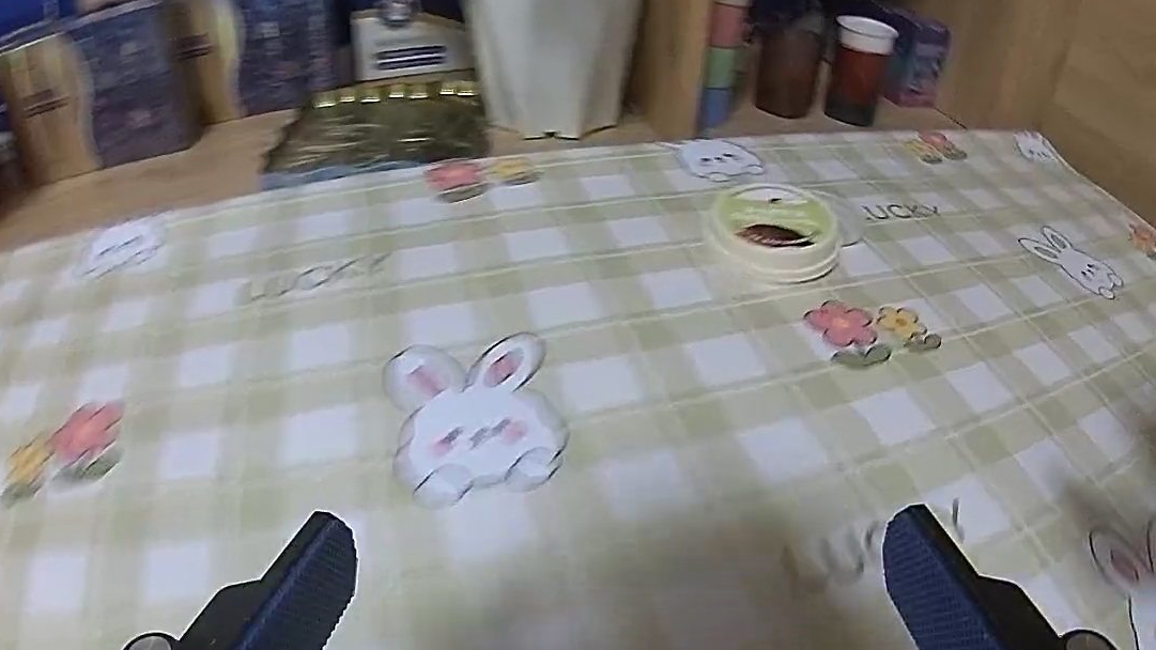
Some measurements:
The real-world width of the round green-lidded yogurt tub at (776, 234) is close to 85 millimetres.
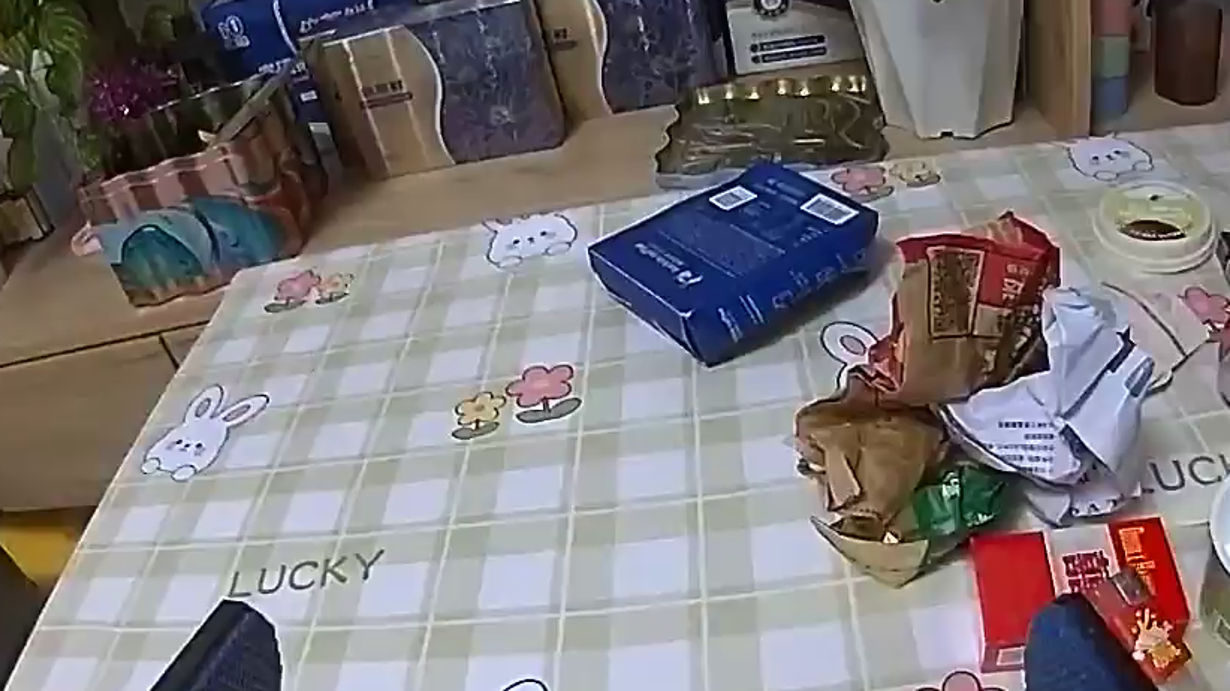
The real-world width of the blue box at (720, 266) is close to 162 millimetres.
